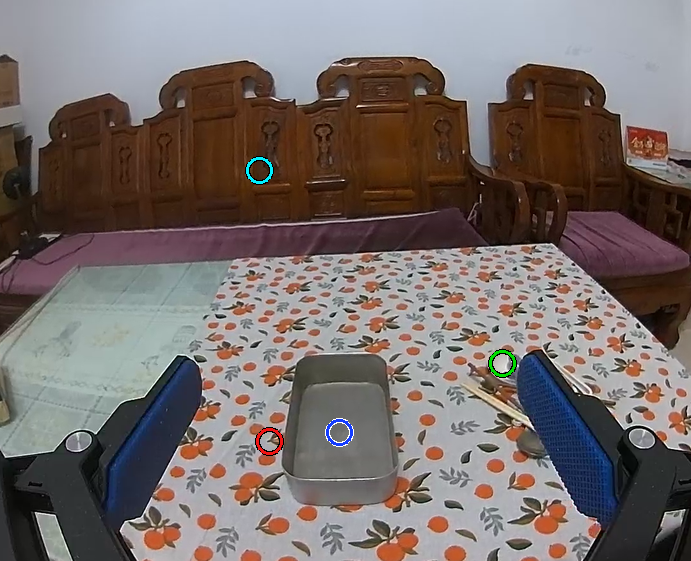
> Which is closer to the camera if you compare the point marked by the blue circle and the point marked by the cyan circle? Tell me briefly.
Going with the point marked by the blue circle.
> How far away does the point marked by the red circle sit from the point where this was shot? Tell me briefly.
Depth: 469 mm.
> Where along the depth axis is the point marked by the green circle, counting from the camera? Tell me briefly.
I'd say 561 mm.
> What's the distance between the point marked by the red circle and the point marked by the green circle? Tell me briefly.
I'd say 356 mm.
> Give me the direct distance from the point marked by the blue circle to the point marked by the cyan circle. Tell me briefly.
The distance is about 1286 mm.
